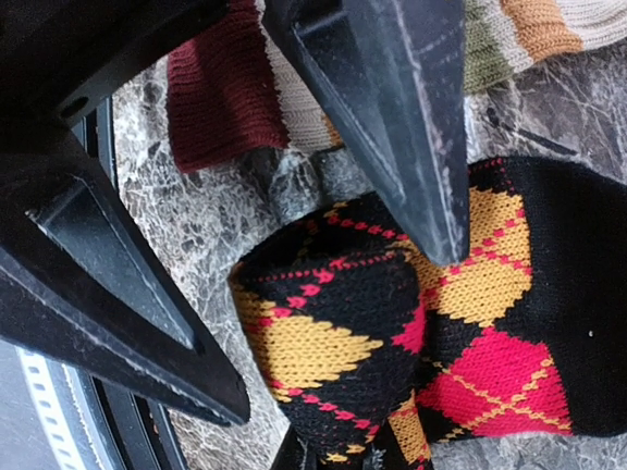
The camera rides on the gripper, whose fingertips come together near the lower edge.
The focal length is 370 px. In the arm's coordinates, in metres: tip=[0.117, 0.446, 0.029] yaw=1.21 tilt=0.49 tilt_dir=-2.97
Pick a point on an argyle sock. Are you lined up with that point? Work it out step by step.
Argyle sock: pixel (557, 331)
Where the gripper would land: (353, 424)
Gap right in the picture: about 0.058 m
Gap up in the picture: about 0.033 m
Picture right, in the arm's axes = (cos(yaw), sin(yaw)) = (cos(1.21), sin(1.21)) = (0.353, 0.936)
Picture up, in the arm's axes = (-sin(yaw), cos(yaw)) = (-0.936, 0.353)
Move = gap right * picture right + gap up * picture up = 0.058 * (0.353, 0.936) + 0.033 * (-0.936, 0.353) = (-0.010, 0.066) m
Target = tip + move = (0.117, 0.446) + (-0.010, 0.066) = (0.107, 0.512) m
Length of the move = sqrt((-0.010)^2 + 0.066^2) = 0.067 m
Lined up (within 0.02 m)? 0.067 >= 0.02, so no
